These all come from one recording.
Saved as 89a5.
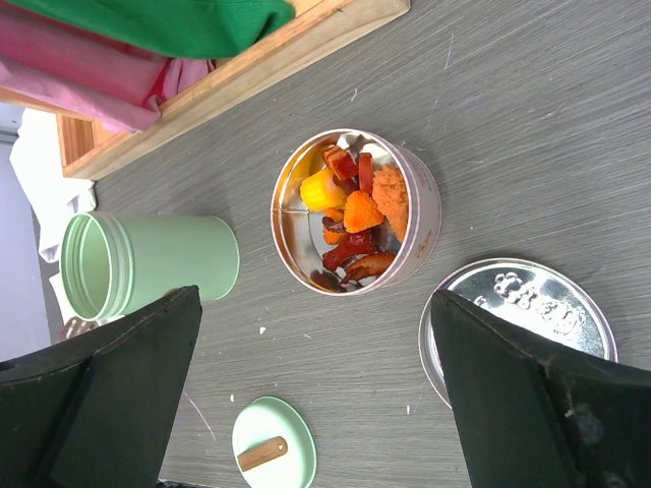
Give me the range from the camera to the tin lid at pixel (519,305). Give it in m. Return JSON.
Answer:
{"estimate_m": 0.30}
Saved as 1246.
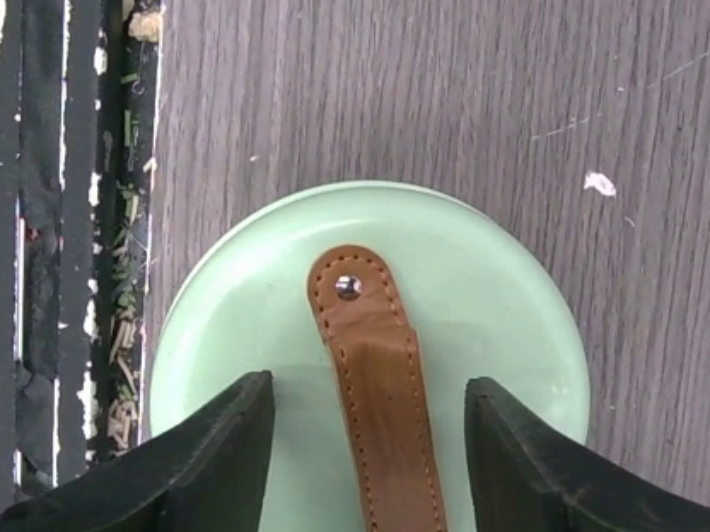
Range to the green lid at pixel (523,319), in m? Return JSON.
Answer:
{"estimate_m": 0.15}
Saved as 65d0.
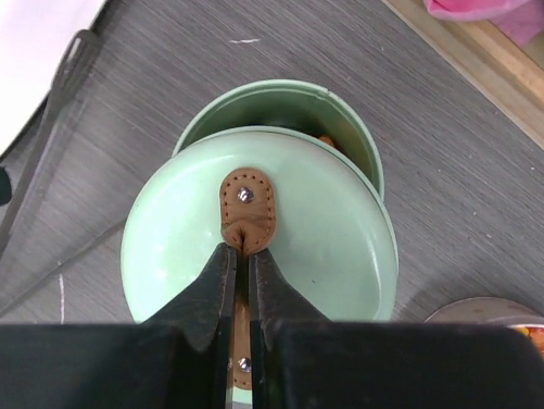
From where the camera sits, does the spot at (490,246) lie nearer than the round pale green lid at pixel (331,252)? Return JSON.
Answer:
{"estimate": false}
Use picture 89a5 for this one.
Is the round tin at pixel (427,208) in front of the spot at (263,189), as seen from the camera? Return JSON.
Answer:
{"estimate": true}
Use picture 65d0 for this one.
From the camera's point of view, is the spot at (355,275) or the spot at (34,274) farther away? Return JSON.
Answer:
{"estimate": "spot at (34,274)"}
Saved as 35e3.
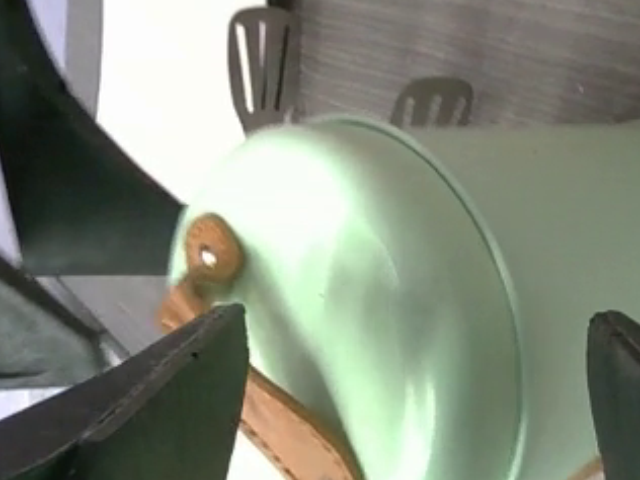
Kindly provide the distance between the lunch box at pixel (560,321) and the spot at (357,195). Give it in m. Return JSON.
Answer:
{"estimate_m": 0.05}
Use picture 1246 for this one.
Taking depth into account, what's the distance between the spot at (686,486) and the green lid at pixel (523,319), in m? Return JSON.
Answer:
{"estimate_m": 0.08}
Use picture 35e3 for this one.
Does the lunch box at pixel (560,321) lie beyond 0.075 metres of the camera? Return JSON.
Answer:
{"estimate": true}
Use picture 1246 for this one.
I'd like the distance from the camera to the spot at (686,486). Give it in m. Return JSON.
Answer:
{"estimate_m": 0.18}
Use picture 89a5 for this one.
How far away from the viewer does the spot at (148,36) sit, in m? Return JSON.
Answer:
{"estimate_m": 0.37}
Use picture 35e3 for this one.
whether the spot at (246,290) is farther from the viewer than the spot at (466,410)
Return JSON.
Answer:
{"estimate": true}
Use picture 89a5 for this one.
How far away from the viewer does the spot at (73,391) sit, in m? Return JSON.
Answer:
{"estimate_m": 0.07}
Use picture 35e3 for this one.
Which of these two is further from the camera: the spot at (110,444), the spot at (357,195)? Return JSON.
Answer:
{"estimate": "spot at (357,195)"}
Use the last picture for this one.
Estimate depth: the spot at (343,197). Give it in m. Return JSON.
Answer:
{"estimate_m": 0.16}
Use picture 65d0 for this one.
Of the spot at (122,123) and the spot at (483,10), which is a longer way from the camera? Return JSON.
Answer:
{"estimate": "spot at (122,123)"}
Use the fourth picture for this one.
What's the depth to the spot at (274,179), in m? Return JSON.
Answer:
{"estimate_m": 0.18}
